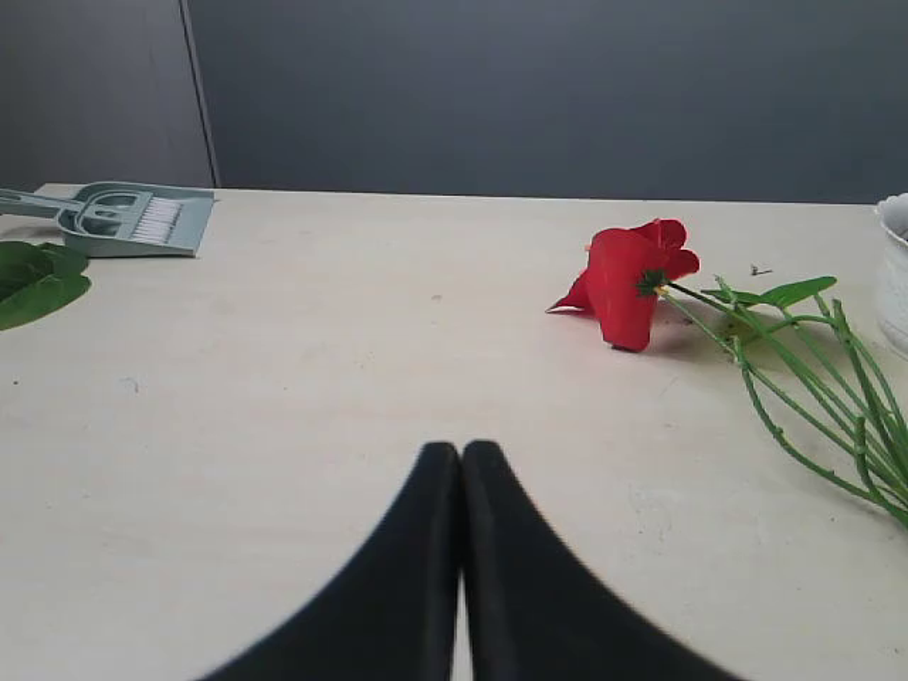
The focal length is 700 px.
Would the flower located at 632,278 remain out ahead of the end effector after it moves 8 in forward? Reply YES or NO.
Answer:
YES
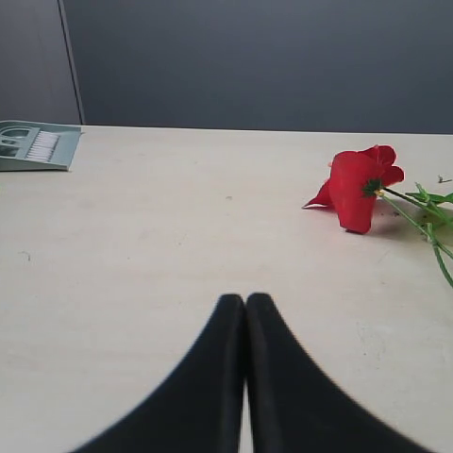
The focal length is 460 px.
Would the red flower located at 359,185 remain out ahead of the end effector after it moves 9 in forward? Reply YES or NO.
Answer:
YES
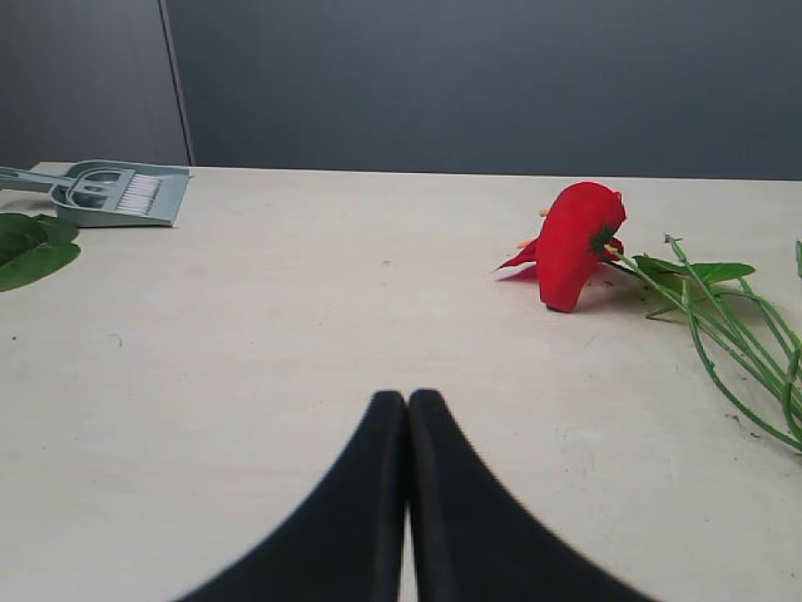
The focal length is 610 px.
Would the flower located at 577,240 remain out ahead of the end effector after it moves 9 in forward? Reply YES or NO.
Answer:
YES
